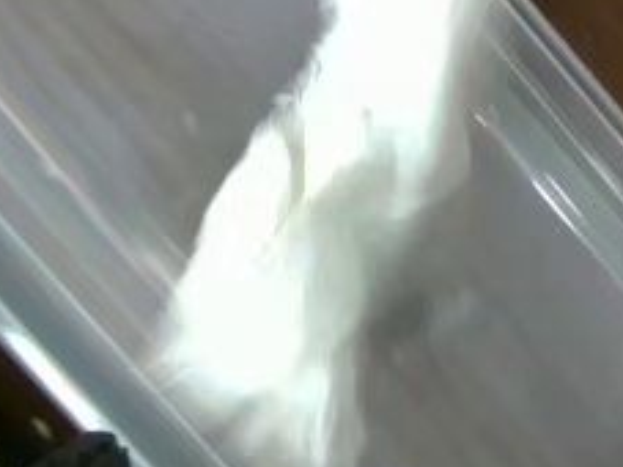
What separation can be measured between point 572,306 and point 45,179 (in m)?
0.178

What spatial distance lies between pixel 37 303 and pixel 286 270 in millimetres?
81

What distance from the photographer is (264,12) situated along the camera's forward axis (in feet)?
0.967

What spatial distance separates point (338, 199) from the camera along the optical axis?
28.8 centimetres

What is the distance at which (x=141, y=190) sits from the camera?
0.299 metres

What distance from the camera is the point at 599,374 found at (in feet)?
0.977

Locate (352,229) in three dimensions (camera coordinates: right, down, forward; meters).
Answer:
(0.014, -0.002, 0.291)

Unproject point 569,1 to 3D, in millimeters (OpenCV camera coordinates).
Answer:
(89, -80, 294)

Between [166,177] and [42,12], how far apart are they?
0.066 meters

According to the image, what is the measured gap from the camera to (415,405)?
300 millimetres

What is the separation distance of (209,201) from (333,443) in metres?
0.089

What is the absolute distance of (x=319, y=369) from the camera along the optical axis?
0.970 feet

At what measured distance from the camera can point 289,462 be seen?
0.301 m

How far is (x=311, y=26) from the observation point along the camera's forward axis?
294mm

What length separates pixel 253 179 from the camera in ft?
0.944

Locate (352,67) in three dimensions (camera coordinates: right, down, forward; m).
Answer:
(0.014, -0.055, 0.292)

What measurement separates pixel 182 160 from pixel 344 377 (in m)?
0.089

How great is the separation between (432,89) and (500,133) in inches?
1.10
